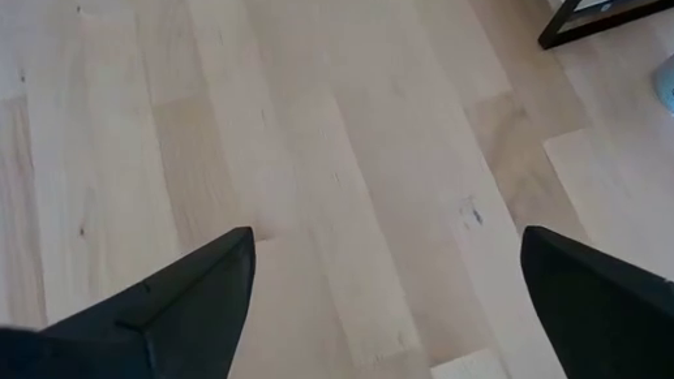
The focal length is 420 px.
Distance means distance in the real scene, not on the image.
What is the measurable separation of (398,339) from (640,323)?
230 mm

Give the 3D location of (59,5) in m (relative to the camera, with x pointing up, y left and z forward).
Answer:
(0.160, 0.242, 0.369)

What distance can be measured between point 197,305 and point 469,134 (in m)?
0.290

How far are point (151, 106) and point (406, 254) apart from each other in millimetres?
229

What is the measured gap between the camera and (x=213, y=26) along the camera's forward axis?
35.9cm

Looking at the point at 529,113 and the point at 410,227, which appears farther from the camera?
the point at 529,113

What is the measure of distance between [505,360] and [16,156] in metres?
0.385

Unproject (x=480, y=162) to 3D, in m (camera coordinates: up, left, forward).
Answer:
(0.021, -0.109, 0.320)

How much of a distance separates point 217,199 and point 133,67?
0.455 feet

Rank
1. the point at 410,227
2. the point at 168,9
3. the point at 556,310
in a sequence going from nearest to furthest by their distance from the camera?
1. the point at 556,310
2. the point at 410,227
3. the point at 168,9

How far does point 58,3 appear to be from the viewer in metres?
0.370

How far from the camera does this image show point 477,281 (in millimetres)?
295

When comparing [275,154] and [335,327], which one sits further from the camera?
[275,154]

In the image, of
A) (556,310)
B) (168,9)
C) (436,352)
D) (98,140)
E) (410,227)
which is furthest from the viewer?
(168,9)

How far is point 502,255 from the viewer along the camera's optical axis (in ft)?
0.983

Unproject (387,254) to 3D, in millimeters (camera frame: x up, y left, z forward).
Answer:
(-46, -36, 302)

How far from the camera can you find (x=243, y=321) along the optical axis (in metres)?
0.098

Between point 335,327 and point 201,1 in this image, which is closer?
point 335,327

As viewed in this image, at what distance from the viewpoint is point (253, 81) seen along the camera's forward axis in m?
0.344

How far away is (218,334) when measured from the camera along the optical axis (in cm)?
8.4

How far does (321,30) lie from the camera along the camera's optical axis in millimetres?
357

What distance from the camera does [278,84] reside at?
343mm

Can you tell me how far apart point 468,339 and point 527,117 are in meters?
0.175
